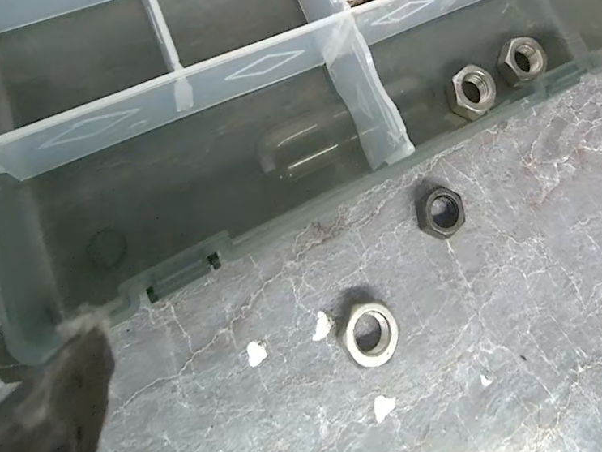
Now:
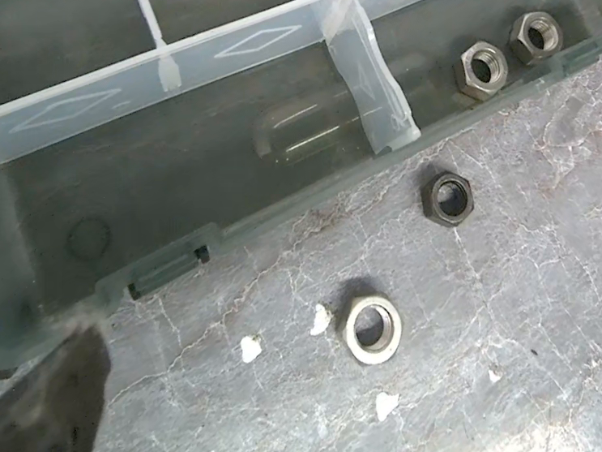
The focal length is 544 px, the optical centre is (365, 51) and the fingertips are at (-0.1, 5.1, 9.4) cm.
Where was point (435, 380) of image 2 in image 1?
[430, 384]
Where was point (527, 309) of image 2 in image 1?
[516, 317]
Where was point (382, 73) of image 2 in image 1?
[379, 94]
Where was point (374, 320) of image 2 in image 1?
[372, 326]
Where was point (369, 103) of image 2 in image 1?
[367, 122]
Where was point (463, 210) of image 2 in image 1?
[455, 223]
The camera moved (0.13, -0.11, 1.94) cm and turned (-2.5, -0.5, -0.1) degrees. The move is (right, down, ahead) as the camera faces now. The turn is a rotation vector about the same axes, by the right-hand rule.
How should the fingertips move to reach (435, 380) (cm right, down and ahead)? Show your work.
In image 1: (430, 384)
Lens distortion: small
With the camera's turn undone = (430, 384) rotated by (2.5, 0.5, 0.1) degrees = (433, 353)
Disparity in y = 353 - 380 = -27 px
Pixels from centre = 353 - 51 = 302 px
Depth = (focal length * move down - pixels from centre * move ahead) / disparity = (544 * (-0.11) - 302 * 1.94) / (-27) = (-59.84 - 585.88) / (-27) = -645.72 / (-27) = 23.9 cm
Right of the camera ≈ 3.0 cm
Down from the camera ≈ 13.5 cm
From the fingertips = (right, down, depth) - fingertips = (3.0, 13.5, 23.9) - (-0.1, 5.1, 9.4) = (3.1, 8.4, 14.5) cm
Between the fingers? no
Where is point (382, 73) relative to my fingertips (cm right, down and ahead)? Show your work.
In image 1: (379, 94)
Lens distortion: small
With the camera's turn undone = (379, 94) rotated by (2.5, 0.5, 0.1) degrees = (384, 70)
Disparity in y = 70 - 73 = -3 px, too small to triangulate
Estimated depth ≈ 20.8 cm
Right of the camera = (x - centre x) * depth / focal length = (382 - 365) * 20.8 / 544 = 0.7 cm
Down from the camera = (y - centre y) * depth / focal length = (73 - 51) * 20.8 / 544 = 0.8 cm
From the fingertips = (right, down, depth) - fingertips = (0.7, 0.8, 20.8) - (-0.1, 5.1, 9.4) = (0.8, -4.3, 11.4) cm
Between the fingers? no
